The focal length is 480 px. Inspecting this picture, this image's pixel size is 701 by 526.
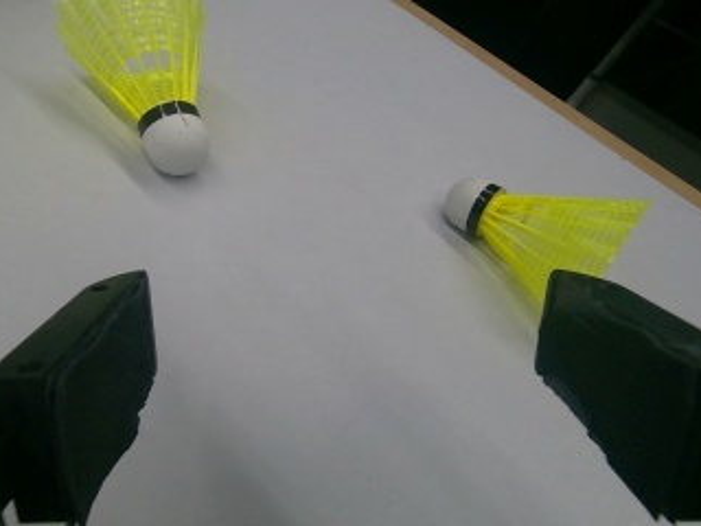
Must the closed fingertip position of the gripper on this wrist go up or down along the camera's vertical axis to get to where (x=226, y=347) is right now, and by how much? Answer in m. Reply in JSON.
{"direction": "down", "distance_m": 0.022}

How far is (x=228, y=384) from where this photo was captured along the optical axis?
148 mm

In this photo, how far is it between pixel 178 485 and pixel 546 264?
0.17 metres

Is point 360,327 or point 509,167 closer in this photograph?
point 360,327

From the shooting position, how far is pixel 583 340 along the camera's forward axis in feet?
0.28

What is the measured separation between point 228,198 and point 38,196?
73 millimetres

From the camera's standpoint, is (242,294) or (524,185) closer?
(242,294)

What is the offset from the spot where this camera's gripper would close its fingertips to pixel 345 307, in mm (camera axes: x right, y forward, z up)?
(0, 74, -11)

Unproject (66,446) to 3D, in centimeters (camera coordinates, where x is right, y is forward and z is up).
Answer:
(-3.7, 5.8, -2.4)

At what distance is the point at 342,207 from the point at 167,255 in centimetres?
8.8

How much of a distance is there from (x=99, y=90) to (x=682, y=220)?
1.257 feet

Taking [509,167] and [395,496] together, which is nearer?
[395,496]

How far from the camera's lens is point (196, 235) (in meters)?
0.18

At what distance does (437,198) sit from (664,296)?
14.2 centimetres

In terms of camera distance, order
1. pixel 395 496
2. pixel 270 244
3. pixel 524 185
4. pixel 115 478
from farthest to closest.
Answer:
pixel 524 185, pixel 270 244, pixel 395 496, pixel 115 478

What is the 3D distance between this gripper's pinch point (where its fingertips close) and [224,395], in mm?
61

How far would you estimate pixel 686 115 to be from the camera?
1477 mm

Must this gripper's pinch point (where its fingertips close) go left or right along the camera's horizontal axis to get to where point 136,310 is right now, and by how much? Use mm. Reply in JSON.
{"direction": "left", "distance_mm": 35}

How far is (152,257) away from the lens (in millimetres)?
168

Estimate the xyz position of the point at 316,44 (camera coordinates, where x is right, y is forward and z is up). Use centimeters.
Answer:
(-2.4, 33.0, 15.2)

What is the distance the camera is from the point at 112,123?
204 mm

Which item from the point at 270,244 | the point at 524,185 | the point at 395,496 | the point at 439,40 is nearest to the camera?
the point at 395,496

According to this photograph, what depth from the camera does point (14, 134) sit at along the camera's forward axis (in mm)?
179

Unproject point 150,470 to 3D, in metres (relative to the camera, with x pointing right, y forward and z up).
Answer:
(-0.054, 0.124, -0.056)

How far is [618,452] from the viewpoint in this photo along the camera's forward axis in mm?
80

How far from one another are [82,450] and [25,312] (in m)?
0.10

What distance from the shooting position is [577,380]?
0.290ft
